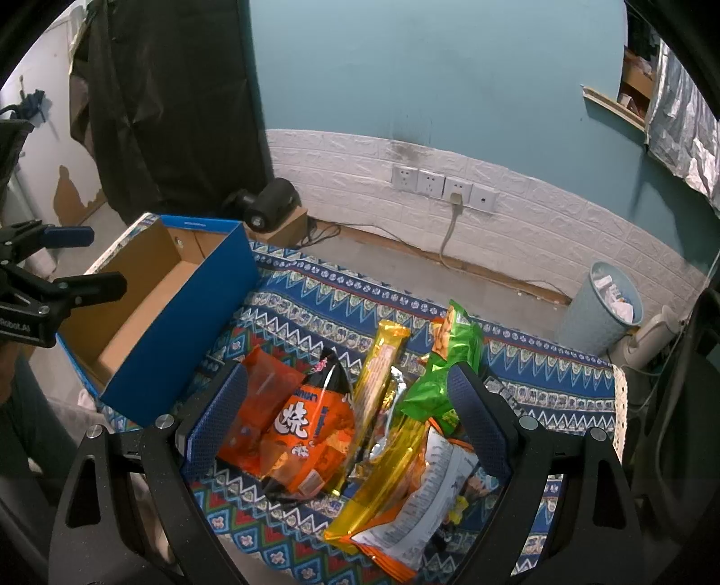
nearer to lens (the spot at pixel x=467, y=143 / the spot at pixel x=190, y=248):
spot at pixel x=190, y=248
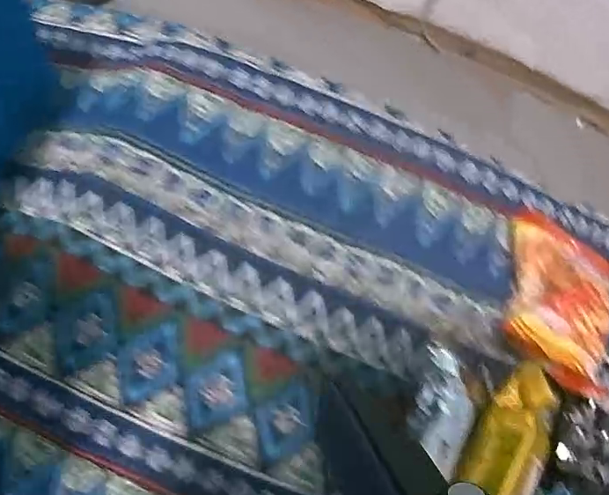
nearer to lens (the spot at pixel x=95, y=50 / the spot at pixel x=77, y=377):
spot at pixel x=77, y=377
